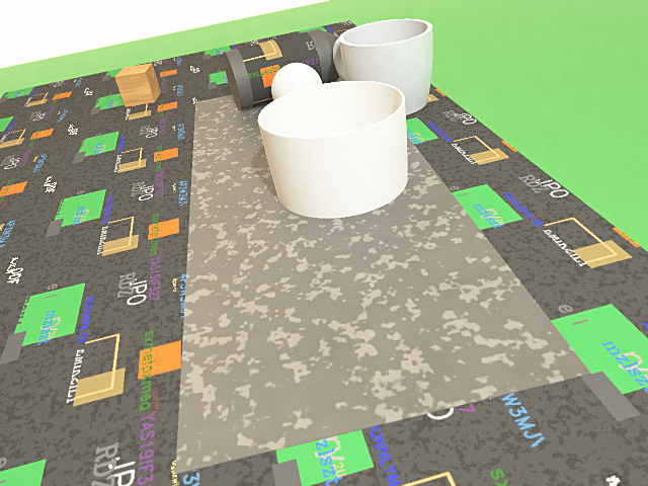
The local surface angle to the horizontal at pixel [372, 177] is 87 deg.
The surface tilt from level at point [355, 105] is 88 deg.
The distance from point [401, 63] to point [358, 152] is 0.186 m.
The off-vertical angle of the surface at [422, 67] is 5 deg.
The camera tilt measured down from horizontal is 33 deg.
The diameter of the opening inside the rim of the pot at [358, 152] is 0.114 m.
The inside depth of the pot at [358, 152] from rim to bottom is 0.064 m.
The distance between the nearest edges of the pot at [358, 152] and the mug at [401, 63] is 0.073 m.
